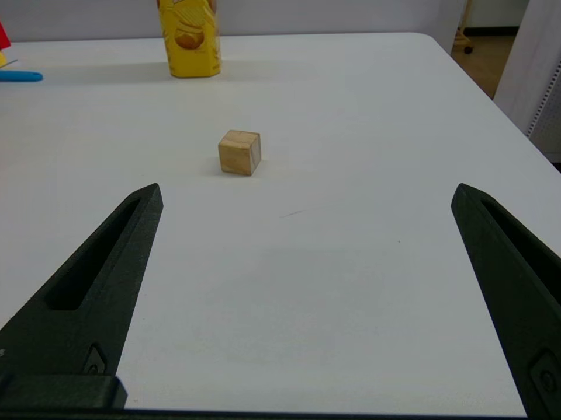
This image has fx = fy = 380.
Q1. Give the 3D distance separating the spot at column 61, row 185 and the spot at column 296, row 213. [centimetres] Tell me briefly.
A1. Roughly 20.6cm in a straight line.

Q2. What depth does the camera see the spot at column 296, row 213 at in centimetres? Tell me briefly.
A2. The camera is 29.0cm from the spot at column 296, row 213.

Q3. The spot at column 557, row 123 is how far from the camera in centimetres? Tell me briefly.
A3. I'd estimate 129.3cm.

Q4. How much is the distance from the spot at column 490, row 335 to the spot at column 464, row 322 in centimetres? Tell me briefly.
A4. I get 1.4cm.

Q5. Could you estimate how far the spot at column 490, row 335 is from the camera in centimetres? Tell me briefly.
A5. Around 21.0cm.

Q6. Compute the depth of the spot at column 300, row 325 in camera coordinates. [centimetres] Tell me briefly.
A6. Roughly 21.6cm.

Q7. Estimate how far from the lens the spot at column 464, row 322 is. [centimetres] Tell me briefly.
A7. Roughly 21.6cm.

